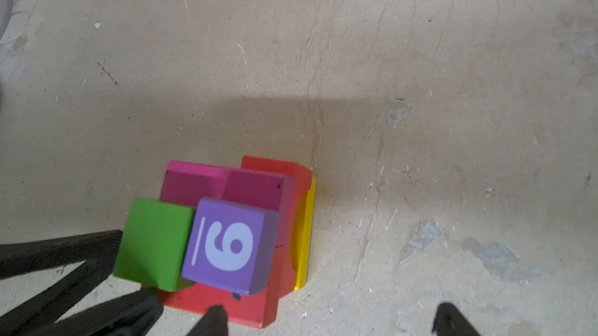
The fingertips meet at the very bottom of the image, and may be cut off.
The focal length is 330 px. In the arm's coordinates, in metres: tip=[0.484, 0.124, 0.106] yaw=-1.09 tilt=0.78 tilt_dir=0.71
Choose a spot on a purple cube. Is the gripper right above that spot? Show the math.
Purple cube: pixel (232, 238)
Going straight down, the gripper lands at: (362, 285)
Gap right in the image ~ -0.040 m
Gap up in the image ~ 0.023 m
Image right, in the arm's axes = (cos(yaw), sin(yaw)) = (cos(-1.09), sin(-1.09)) = (0.462, -0.887)
Image up, in the arm's axes = (-sin(yaw), cos(yaw)) = (0.887, 0.462)
Move = gap right * image right + gap up * image up = -0.040 * (0.462, -0.887) + 0.023 * (0.887, 0.462) = (0.002, 0.046) m
New position = tip + move = (0.484, 0.124) + (0.002, 0.046) = (0.486, 0.170) m
Distance to move = sqrt(0.002**2 + 0.046**2) = 0.046 m
Lined up (within 0.02 m)? 0.046 >= 0.02, so no
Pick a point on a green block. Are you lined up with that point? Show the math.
Green block: pixel (158, 224)
Going straight down, the gripper lands at: (362, 285)
Gap right in the image ~ -0.073 m
Gap up in the image ~ 0.028 m
Image right, in the arm's axes = (cos(yaw), sin(yaw)) = (cos(-1.09), sin(-1.09)) = (0.462, -0.887)
Image up, in the arm's axes = (-sin(yaw), cos(yaw)) = (0.887, 0.462)
Move = gap right * image right + gap up * image up = -0.073 * (0.462, -0.887) + 0.028 * (0.887, 0.462) = (-0.009, 0.078) m
New position = tip + move = (0.484, 0.124) + (-0.009, 0.078) = (0.475, 0.202) m
Distance to move = sqrt((-0.009)**2 + 0.078**2) = 0.079 m
Lined up (within 0.02 m)? 0.079 >= 0.02, so no
